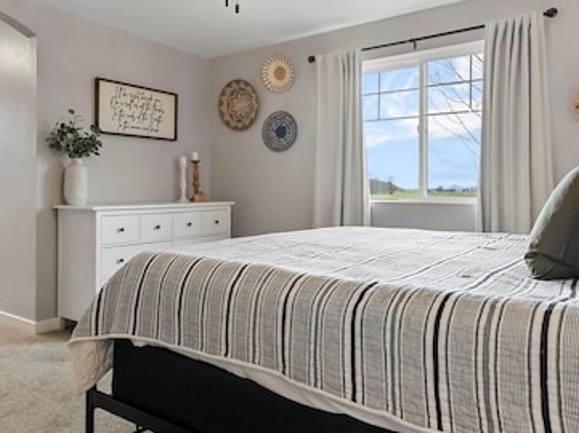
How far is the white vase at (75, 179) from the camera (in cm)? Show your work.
Edge pixels: (75, 157), (75, 206)
Actual size ≈ 35.7 cm
Size in the image = 206 − 157 = 49 px
Focal length ≈ 480 px
Distance = focal length × actual size ÷ size in the image = 480 × 35.7 ÷ 49 = 349.7 cm
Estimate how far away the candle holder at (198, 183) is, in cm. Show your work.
Edge pixels: (199, 160), (200, 202)
Actual size ≈ 40.0 cm
Size in the image = √((200 − 199)² + (202 − 160)²) = 42 px
Distance = focal length × actual size ÷ size in the image = 480 × 40.0 ÷ 42 = 457.1 cm
